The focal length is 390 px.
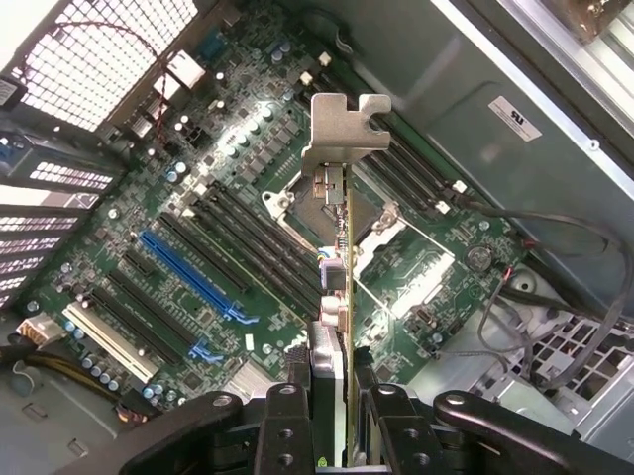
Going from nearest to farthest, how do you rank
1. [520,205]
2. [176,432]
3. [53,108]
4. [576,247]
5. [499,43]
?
[176,432] → [499,43] → [53,108] → [576,247] → [520,205]

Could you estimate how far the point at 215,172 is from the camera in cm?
31.1

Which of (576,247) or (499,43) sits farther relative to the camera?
(576,247)

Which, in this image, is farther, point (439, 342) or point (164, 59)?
point (439, 342)

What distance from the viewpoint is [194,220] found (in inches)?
11.38

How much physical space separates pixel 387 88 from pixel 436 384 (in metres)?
0.252

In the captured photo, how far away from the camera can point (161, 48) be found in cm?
26.5

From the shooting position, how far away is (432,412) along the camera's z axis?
107 millimetres

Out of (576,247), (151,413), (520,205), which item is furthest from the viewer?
(151,413)

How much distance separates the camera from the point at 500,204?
0.311 metres

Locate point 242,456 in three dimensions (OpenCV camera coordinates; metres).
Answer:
(-0.019, 0.055, 0.099)

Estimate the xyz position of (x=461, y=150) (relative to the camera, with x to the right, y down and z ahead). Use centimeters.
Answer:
(10.8, -6.8, 28.8)

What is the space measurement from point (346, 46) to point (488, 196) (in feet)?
0.530

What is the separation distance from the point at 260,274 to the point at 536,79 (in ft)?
0.735

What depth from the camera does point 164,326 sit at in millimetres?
307

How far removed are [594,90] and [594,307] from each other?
19.3cm

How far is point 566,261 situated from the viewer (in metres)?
0.306

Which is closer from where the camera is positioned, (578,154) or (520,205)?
(578,154)

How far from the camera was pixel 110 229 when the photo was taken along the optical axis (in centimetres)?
31.2

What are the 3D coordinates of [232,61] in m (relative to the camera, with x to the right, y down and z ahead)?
(-0.066, -0.143, 0.307)

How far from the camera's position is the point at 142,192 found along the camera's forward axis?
0.310 metres

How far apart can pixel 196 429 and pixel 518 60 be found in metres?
0.185

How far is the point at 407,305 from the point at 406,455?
0.199 meters
